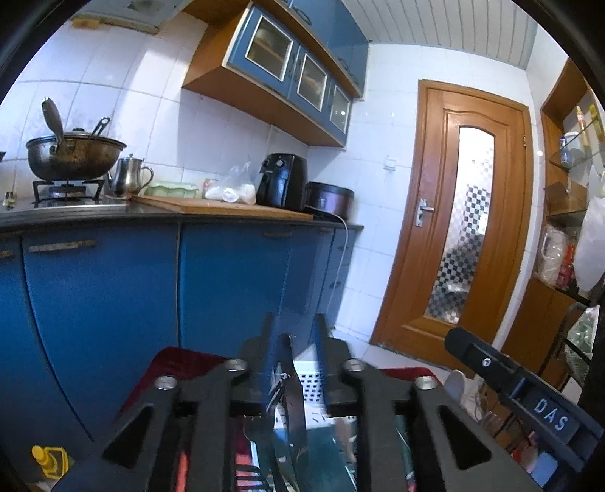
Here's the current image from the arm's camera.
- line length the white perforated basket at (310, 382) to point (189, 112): 111.3 cm
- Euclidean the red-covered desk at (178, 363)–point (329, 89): 148.2 cm
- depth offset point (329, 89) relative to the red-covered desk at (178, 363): 78.3 cm
